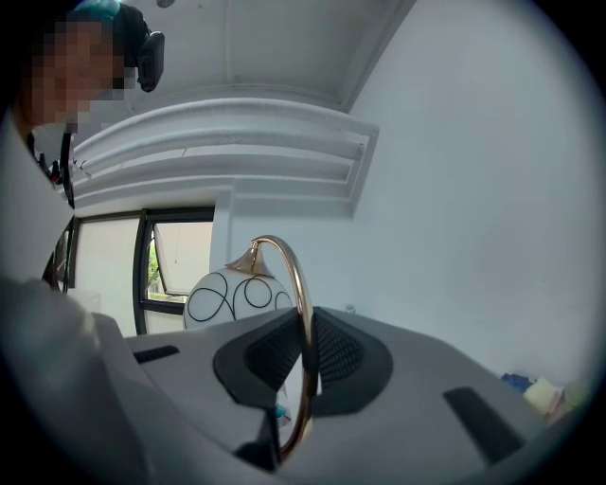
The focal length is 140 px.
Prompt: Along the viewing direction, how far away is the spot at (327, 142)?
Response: Somewhere near 83.9 centimeters.

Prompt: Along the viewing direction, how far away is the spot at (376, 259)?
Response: Somewhere near 83.0 centimeters.

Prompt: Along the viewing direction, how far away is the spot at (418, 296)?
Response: Somewhere near 52.0 centimeters.

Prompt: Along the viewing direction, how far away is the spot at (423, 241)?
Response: Somewhere near 51.5 centimeters.

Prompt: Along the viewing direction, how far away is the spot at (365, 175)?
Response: Somewhere near 90.2 centimeters.

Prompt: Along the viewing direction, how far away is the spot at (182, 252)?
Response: Somewhere near 101.3 centimeters.

